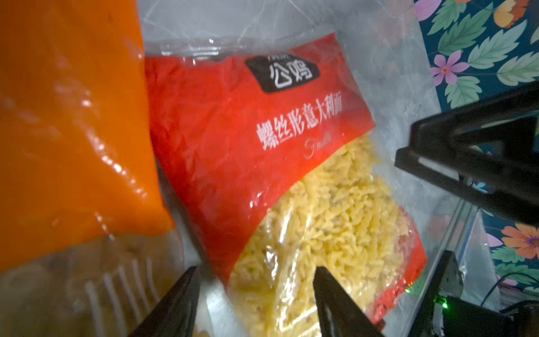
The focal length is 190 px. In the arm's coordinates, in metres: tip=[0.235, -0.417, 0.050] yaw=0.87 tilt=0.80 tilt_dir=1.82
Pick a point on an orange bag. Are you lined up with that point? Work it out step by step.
Orange bag: pixel (79, 177)
Spot straight below the gripper: (254, 272)
Offset right in the picture: about -0.072 m
Offset up in the picture: about 0.042 m
Picture right, in the arm's axes = (cos(yaw), sin(yaw)) = (cos(0.87), sin(0.87)) = (0.645, 0.764)
Picture up, in the arm's axes = (-sin(yaw), cos(yaw)) = (-0.764, 0.645)
Move = offset right * picture right + offset up * picture up = -0.072 * (0.645, 0.764) + 0.042 * (-0.764, 0.645) = (-0.079, -0.028) m
Goal = tip + move = (0.235, -0.417) + (-0.079, -0.028) = (0.156, -0.445) m
Distance to move = sqrt((-0.079)^2 + (-0.028)^2) = 0.084 m
Lined up (within 0.02 m)? 0.084 >= 0.02, so no
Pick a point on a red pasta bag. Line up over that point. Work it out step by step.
Red pasta bag: pixel (261, 124)
Spot straight below the gripper: (254, 272)
Offset right in the picture: about -0.002 m
Offset up in the picture: about 0.073 m
Picture right, in the arm's axes = (cos(yaw), sin(yaw)) = (cos(0.87), sin(0.87)) = (0.645, 0.764)
Picture up, in the arm's axes = (-sin(yaw), cos(yaw)) = (-0.764, 0.645)
Move = offset right * picture right + offset up * picture up = -0.002 * (0.645, 0.764) + 0.073 * (-0.764, 0.645) = (-0.057, 0.046) m
Goal = tip + move = (0.235, -0.417) + (-0.057, 0.046) = (0.178, -0.371) m
Distance to move = sqrt((-0.057)^2 + 0.046^2) = 0.073 m
Lined up before moving (within 0.02 m)? 0.073 >= 0.02, so no
